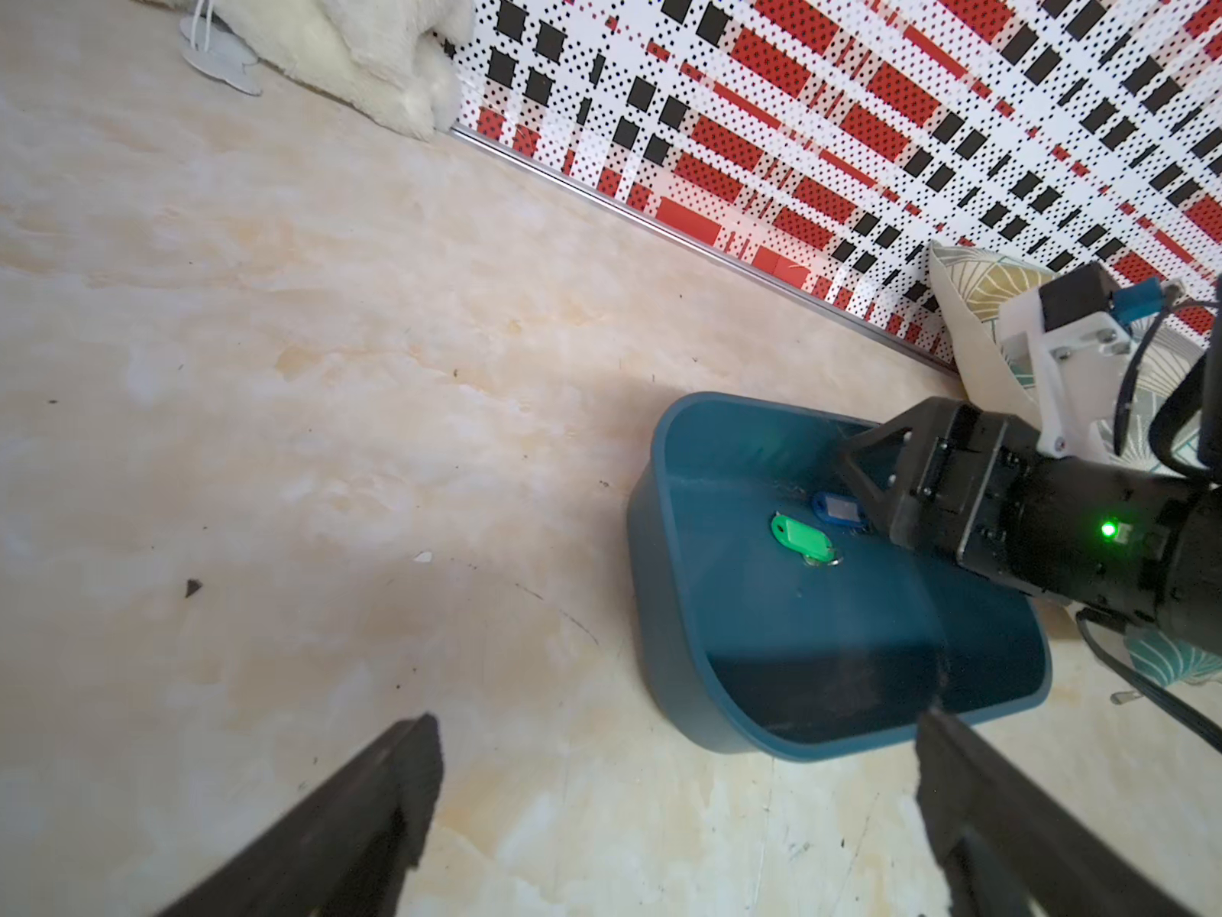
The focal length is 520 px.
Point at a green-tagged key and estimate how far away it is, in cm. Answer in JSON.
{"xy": [796, 536], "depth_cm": 32.8}
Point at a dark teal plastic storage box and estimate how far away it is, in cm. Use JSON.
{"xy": [790, 654], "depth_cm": 29.0}
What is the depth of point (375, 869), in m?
0.08
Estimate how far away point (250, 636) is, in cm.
18.6
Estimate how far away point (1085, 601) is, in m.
0.20
